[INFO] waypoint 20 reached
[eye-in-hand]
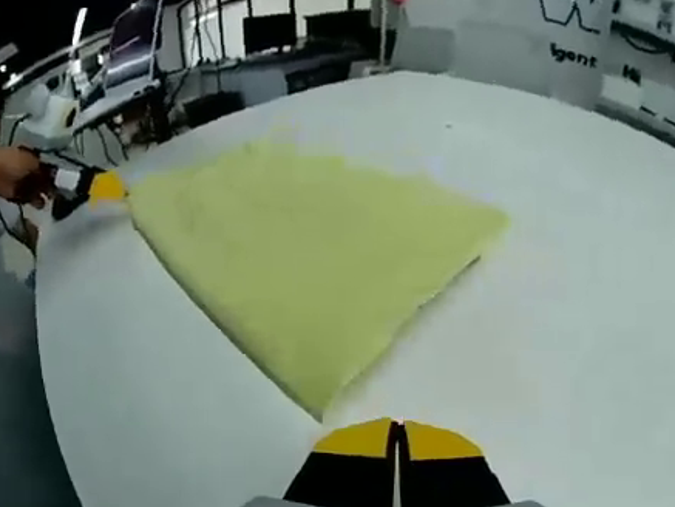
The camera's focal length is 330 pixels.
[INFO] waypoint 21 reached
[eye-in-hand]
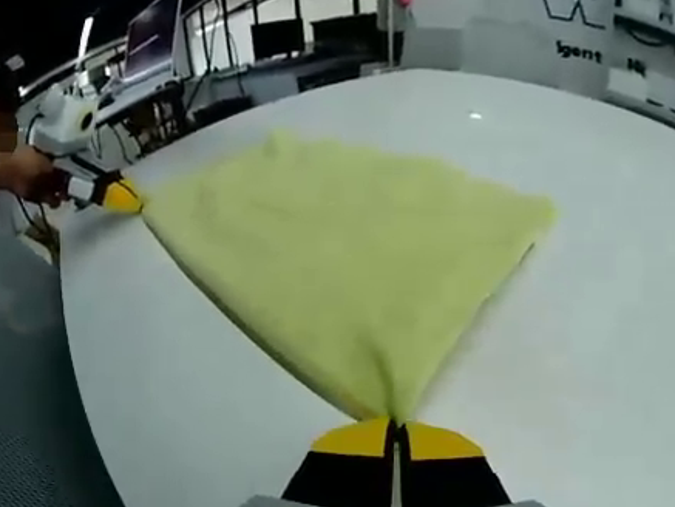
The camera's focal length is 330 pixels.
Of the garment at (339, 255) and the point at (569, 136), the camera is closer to the garment at (339, 255).
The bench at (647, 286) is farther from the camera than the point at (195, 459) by 2.7 centimeters.
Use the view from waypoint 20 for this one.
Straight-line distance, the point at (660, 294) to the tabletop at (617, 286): 5.1 centimeters.
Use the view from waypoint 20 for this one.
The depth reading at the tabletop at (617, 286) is 18.3 centimeters.
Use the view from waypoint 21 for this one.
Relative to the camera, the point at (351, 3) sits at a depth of 304.7 centimeters.
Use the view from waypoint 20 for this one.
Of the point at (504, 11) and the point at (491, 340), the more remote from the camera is the point at (504, 11).
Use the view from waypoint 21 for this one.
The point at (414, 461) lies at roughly 7.3 centimeters from the camera.
